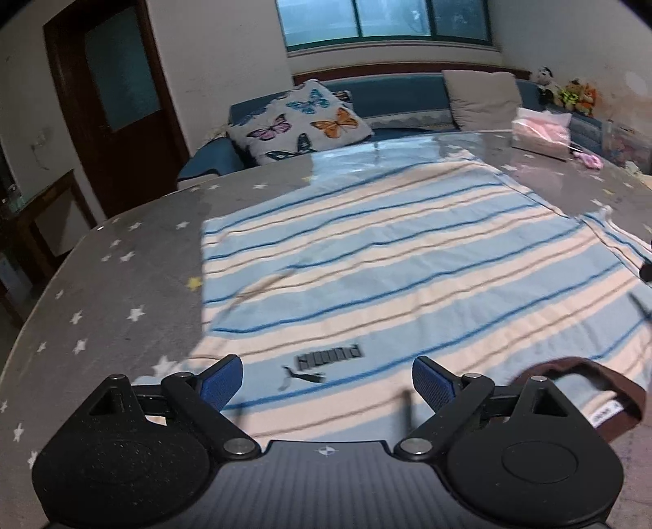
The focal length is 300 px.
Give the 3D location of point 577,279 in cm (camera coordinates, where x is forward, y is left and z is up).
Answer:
(20.2, -22.2, 0.6)

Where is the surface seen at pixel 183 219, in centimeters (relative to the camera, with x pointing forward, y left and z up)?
(43.4, 22.9, 10.6)

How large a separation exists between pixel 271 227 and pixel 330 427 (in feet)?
0.823

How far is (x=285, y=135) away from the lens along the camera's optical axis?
135.0 cm

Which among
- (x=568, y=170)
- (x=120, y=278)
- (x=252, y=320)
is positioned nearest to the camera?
(x=252, y=320)

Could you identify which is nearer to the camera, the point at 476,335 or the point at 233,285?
the point at 476,335

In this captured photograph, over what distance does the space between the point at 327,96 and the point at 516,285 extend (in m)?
1.587

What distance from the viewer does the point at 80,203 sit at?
1.734 m

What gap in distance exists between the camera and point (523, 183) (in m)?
0.354

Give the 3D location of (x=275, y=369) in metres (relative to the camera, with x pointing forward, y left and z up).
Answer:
(0.199, 0.036, -0.057)

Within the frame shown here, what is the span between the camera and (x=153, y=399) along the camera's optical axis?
0.084 metres

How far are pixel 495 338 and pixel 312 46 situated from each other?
263.0cm

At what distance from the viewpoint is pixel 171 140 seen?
178.8cm

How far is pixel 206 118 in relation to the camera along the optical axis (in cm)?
164.6

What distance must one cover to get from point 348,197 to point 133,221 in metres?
0.417

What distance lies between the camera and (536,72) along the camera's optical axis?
5.256 ft

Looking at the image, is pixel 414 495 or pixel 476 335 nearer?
pixel 414 495

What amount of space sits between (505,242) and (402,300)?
0.132m

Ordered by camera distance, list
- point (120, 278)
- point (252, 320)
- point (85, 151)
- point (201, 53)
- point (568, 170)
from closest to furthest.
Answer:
point (252, 320), point (120, 278), point (568, 170), point (201, 53), point (85, 151)

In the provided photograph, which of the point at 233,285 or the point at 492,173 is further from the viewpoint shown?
the point at 492,173

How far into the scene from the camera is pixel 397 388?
0.577ft

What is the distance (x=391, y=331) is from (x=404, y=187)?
236 mm

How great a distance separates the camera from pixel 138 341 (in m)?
0.247
